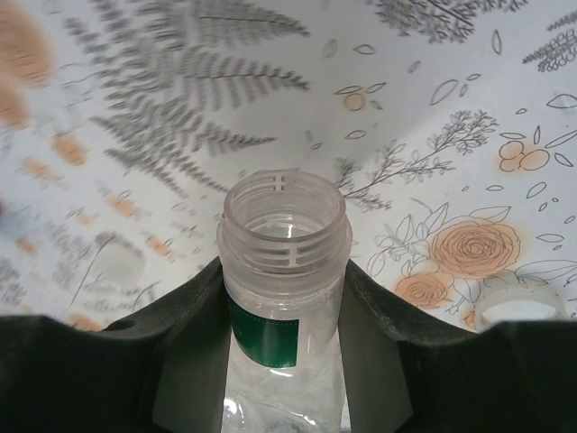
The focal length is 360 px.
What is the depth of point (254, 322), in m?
0.111
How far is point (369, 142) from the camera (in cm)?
14.8
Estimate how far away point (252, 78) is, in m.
0.143
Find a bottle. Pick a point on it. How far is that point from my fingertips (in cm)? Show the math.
Where the fingertips would meet: pixel (286, 260), depth ≈ 14.9 cm
Bottle: pixel (279, 358), depth ≈ 11.7 cm
Ahead = object depth - fingertip depth = 11.7 - 14.9 = -3.2 cm
Right of the fingertips ≈ -0.2 cm
Down from the fingertips ≈ 2.8 cm
Total distance = sqrt(ahead^2 + right^2 + down^2) = sqrt((-3.2)^2 + (-0.2)^2 + 2.8^2) = 4.3 cm
